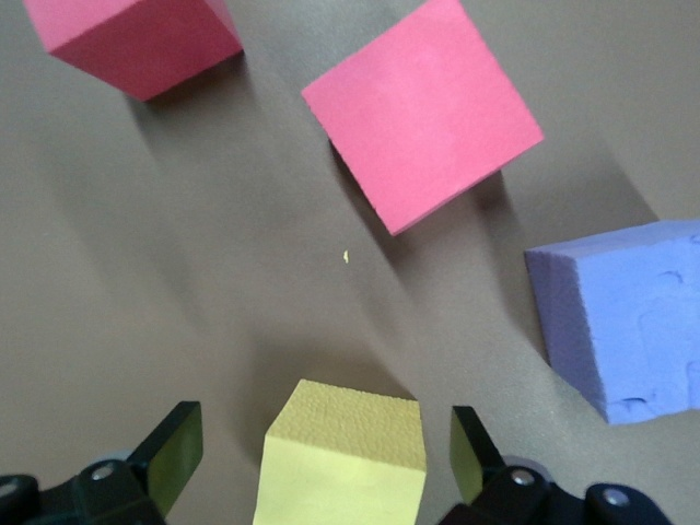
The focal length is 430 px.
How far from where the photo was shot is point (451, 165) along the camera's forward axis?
141mm

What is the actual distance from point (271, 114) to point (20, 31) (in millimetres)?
139

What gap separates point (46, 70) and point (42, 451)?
205 millimetres

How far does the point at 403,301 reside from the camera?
0.206 m

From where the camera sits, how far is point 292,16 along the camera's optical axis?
20.2cm

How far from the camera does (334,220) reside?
20.6 centimetres

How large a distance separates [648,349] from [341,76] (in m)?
0.137

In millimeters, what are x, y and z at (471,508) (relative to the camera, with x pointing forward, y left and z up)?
(87, -24, -50)

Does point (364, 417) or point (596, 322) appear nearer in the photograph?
point (596, 322)

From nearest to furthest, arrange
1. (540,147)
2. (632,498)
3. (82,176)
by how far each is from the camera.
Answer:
(632,498) → (540,147) → (82,176)

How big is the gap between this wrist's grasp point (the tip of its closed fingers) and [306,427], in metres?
0.008

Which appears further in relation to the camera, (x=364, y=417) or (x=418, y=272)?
(x=418, y=272)

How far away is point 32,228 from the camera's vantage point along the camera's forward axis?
224 millimetres

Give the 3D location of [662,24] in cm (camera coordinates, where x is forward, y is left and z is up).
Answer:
(18.5, -13.6, 10.7)

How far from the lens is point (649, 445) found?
200 millimetres

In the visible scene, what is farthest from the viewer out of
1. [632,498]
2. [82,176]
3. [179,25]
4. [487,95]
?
[82,176]

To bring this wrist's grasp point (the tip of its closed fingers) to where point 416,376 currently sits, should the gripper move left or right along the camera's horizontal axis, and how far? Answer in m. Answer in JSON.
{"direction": "right", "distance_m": 0.041}

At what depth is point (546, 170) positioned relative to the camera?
19.5 centimetres

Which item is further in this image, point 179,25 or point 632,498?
point 179,25

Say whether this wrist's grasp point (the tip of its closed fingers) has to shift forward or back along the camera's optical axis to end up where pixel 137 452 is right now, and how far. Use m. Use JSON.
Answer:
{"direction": "back", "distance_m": 0.047}

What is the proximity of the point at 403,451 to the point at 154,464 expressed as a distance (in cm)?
8.7

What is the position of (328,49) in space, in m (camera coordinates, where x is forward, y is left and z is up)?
(0.201, 0.012, 0.104)

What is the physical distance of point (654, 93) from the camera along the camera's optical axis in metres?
0.188

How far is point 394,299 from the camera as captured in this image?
0.206 m

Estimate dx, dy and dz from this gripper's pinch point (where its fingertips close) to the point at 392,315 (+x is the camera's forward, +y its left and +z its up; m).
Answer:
(0.043, -0.029, 0.039)

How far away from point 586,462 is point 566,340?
79mm
